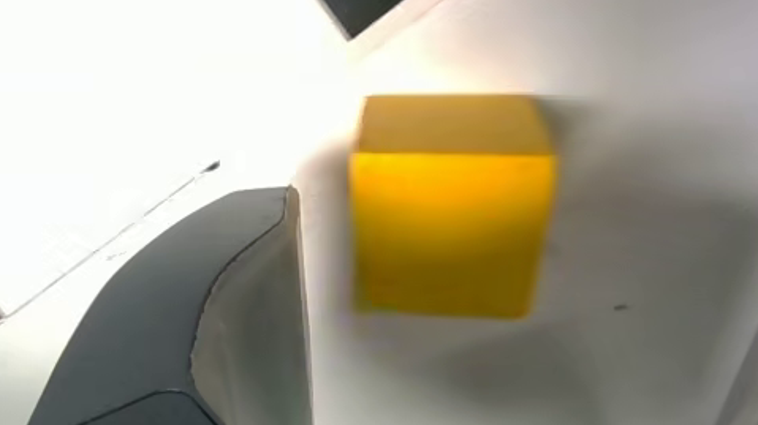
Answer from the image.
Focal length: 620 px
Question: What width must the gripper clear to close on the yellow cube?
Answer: Approximately 0.041 metres

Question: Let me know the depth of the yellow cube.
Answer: Approximately 0.127 metres

